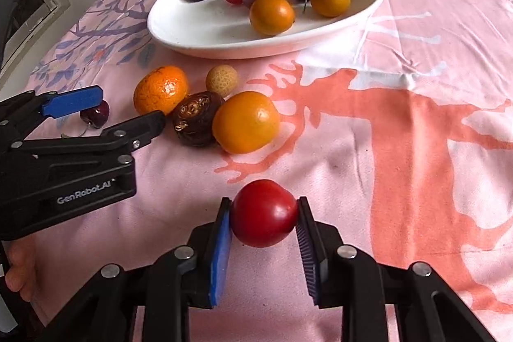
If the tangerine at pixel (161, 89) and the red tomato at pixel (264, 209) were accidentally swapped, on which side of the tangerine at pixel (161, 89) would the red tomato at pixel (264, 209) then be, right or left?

left

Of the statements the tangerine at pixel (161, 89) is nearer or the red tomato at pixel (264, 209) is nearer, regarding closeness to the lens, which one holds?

the red tomato is nearer

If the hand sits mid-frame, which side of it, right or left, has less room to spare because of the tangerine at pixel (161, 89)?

left

